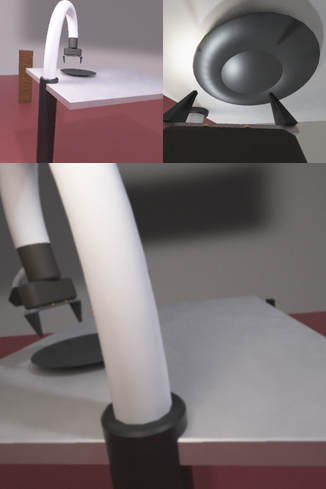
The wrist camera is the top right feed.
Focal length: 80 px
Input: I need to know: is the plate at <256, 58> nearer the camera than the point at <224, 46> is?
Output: no
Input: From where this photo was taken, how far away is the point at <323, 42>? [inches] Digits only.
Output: 5.1
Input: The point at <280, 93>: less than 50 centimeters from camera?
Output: yes
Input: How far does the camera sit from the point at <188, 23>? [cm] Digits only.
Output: 10.0
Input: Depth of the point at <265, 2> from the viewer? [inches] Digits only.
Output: 3.6
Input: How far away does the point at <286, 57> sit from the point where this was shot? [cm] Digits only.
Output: 13.7
